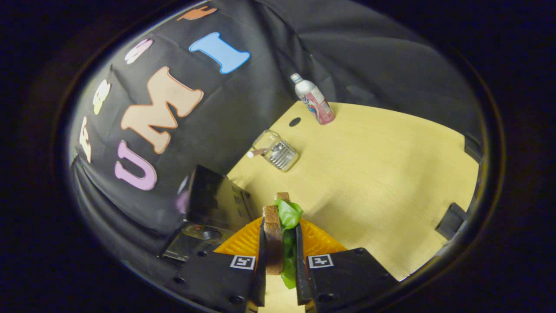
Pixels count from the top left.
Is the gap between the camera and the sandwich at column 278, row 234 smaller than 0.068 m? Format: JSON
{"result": false}
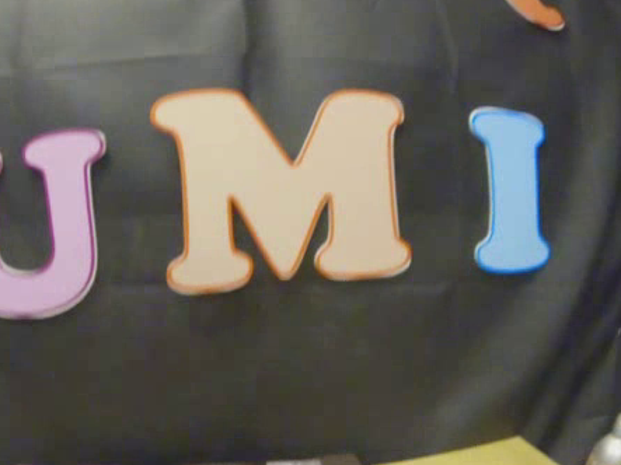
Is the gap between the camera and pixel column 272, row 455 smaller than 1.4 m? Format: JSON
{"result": true}
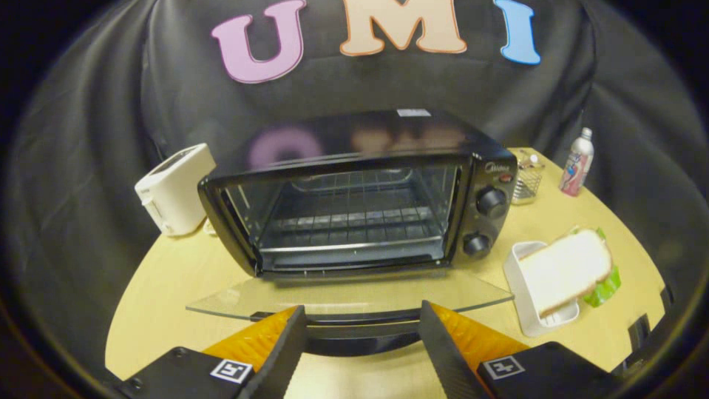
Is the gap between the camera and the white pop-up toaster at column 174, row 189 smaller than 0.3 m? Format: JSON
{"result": false}
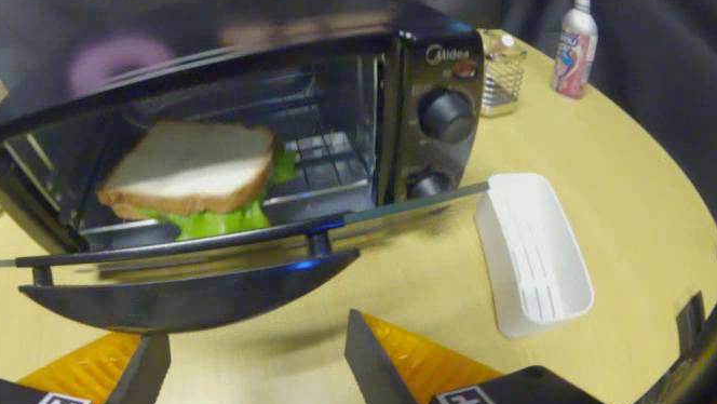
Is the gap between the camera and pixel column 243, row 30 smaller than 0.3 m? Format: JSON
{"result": true}
